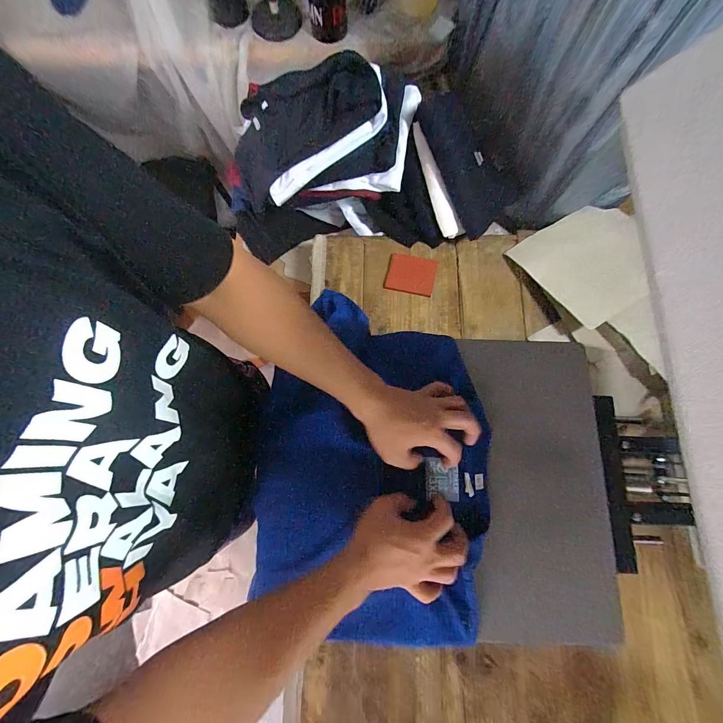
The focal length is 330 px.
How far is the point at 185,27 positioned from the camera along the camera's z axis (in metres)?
0.744

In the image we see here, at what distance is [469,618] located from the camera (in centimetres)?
39.7

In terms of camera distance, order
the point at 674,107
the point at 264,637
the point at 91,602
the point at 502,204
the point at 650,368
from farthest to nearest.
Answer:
the point at 502,204
the point at 650,368
the point at 674,107
the point at 264,637
the point at 91,602

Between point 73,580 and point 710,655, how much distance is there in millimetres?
863

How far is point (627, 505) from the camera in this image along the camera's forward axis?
48.4 centimetres

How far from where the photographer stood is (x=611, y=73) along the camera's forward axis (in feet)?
1.585

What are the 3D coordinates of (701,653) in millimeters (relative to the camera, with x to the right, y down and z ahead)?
(539, 463, 523)

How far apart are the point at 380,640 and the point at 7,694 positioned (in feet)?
1.254

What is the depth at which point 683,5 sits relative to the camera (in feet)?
1.308

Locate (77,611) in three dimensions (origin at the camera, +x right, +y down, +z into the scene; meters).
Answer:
(-0.161, 0.142, 0.187)

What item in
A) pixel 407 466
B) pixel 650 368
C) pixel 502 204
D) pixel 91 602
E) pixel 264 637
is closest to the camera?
pixel 91 602

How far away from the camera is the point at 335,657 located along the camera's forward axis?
1.696 ft

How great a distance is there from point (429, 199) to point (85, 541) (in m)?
0.653

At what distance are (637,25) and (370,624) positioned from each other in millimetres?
845

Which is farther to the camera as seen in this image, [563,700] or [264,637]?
[563,700]

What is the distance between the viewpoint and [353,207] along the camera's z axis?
70.0 cm

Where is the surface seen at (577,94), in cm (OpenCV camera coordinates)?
(35.1, -43.4, 53.6)

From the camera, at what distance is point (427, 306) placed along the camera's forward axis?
2.108 ft

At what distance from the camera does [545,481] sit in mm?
446

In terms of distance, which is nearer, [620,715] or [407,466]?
[407,466]

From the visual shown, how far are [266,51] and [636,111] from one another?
2.619 feet

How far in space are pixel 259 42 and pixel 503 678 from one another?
1.352 m

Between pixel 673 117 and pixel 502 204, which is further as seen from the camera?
pixel 502 204
